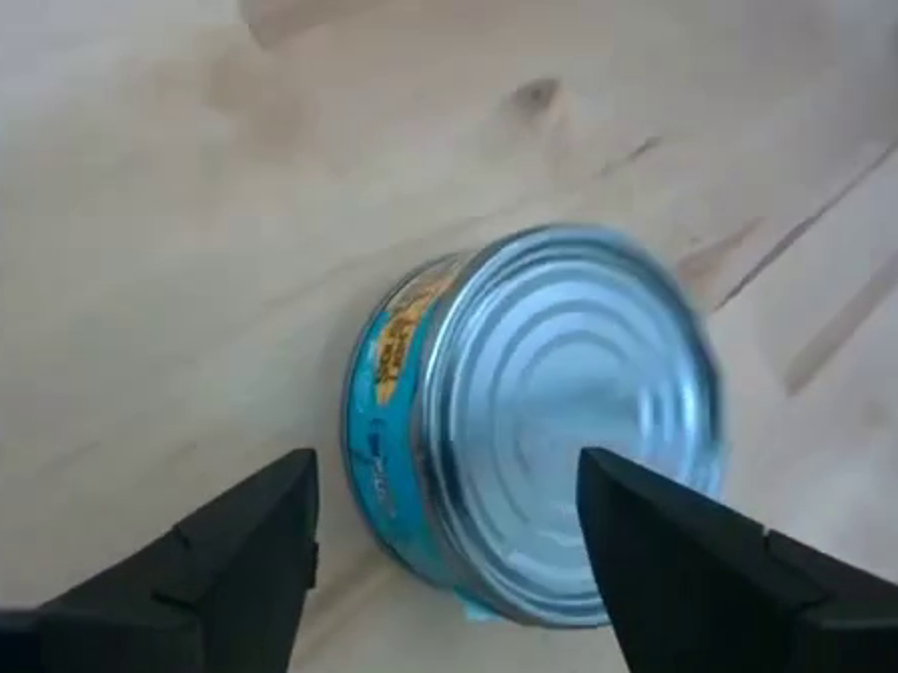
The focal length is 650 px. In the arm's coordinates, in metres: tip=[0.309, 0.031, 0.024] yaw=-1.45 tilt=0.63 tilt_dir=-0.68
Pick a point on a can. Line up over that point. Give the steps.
Can: pixel (552, 425)
Going straight down, the gripper lands at: (438, 469)
Error right in the picture ≈ 0.026 m
Error up in the picture ≈ 0.007 m
Picture right, in the arm's axes = (cos(yaw), sin(yaw)) = (cos(-1.45), sin(-1.45)) = (0.121, -0.993)
Picture up, in the arm's axes = (-sin(yaw), cos(yaw)) = (0.993, 0.121)
Move = error right · picture right + error up · picture up = 0.026 · (0.121, -0.993) + 0.007 · (0.993, 0.121) = (0.010, -0.025) m
Target = tip + move = (0.309, 0.031) + (0.010, -0.025) = (0.319, 0.006) m
Distance to move = √(0.010² + (-0.025)²) = 0.027 m
Lined up before moving (within 0.02 m)? 0.027 ≥ 0.02, so no
